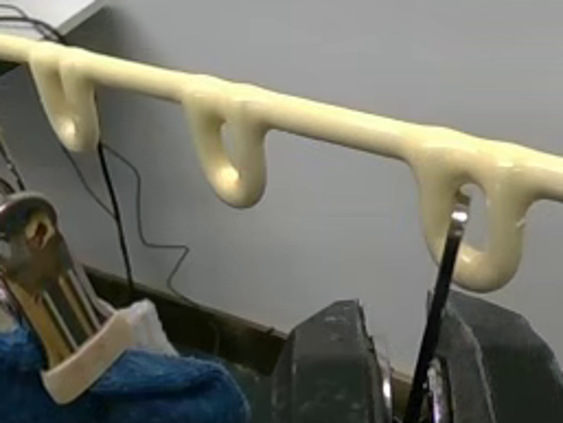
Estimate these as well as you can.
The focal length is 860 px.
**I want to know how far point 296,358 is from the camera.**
8.1 centimeters, roughly.

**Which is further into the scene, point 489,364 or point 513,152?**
Probably point 513,152.

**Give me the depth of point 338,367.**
Approximately 7.9 centimeters.

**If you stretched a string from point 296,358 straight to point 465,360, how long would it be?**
Around 1.7 centimeters, point to point.

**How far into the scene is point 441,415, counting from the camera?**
It's 8.3 centimeters away.

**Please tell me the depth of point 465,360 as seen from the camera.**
About 8.2 centimeters from the camera.

